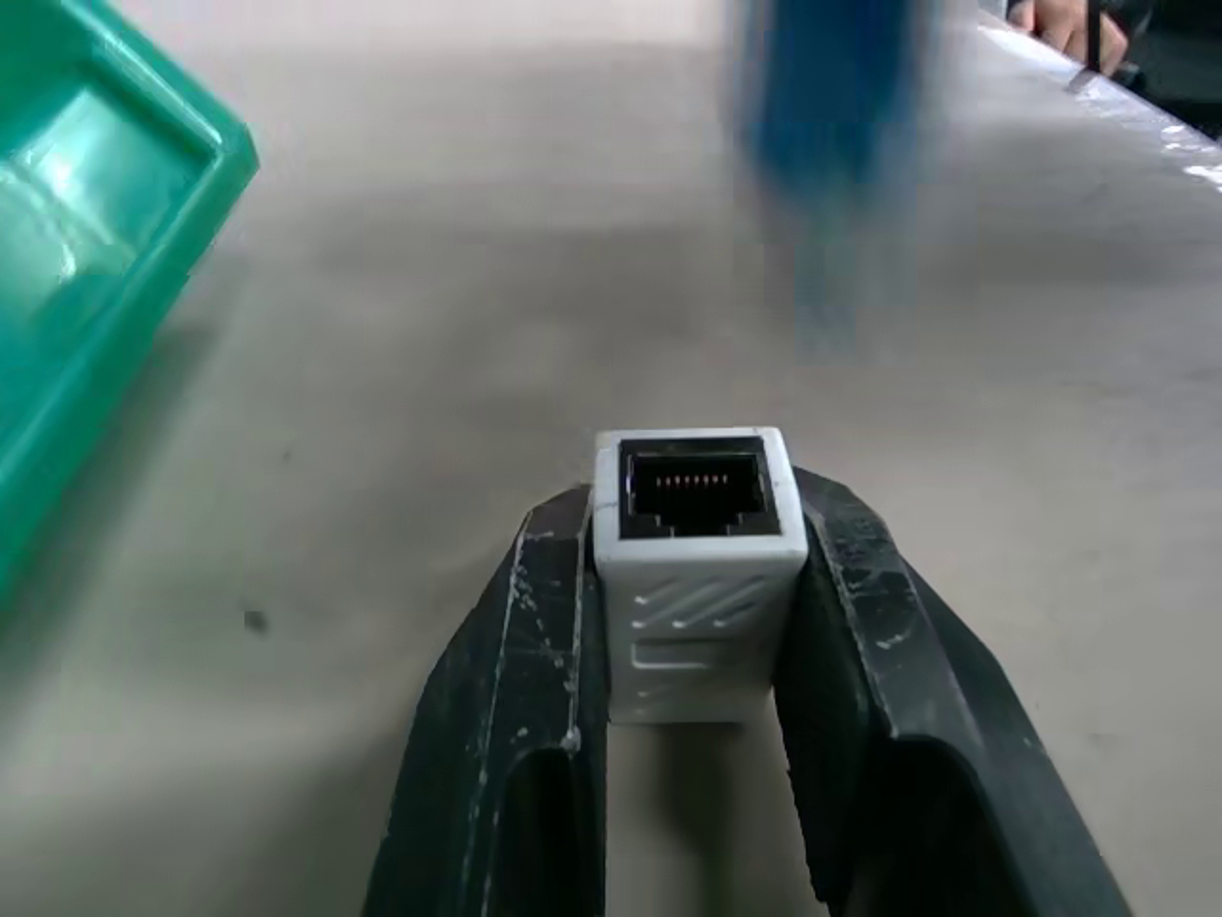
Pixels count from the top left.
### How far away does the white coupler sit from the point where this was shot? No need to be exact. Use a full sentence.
The white coupler has a depth from the camera of 3 inches.

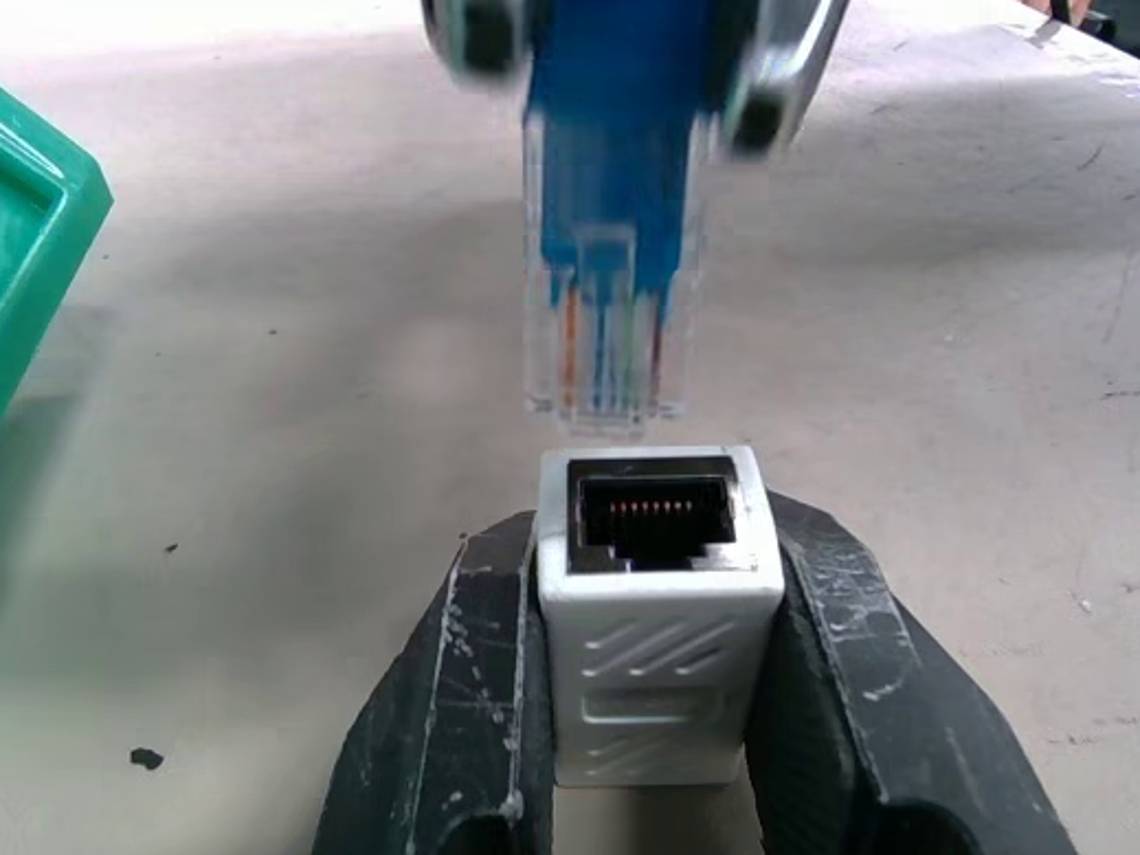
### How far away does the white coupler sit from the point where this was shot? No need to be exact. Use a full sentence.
The white coupler has a depth from the camera of 3 inches.

